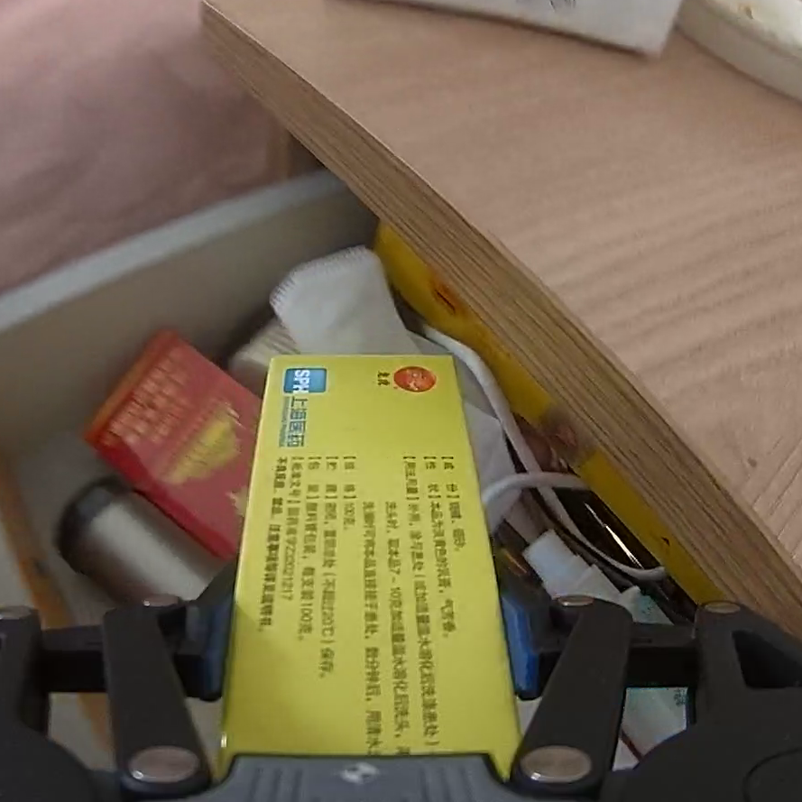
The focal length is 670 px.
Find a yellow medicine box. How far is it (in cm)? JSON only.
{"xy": [368, 644], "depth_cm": 10.4}
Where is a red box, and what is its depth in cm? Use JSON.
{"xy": [178, 425], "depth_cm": 24.0}
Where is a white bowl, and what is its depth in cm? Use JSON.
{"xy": [774, 38], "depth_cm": 21.6}
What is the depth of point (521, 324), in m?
0.15
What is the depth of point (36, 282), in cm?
22.0
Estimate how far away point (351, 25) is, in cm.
20.1
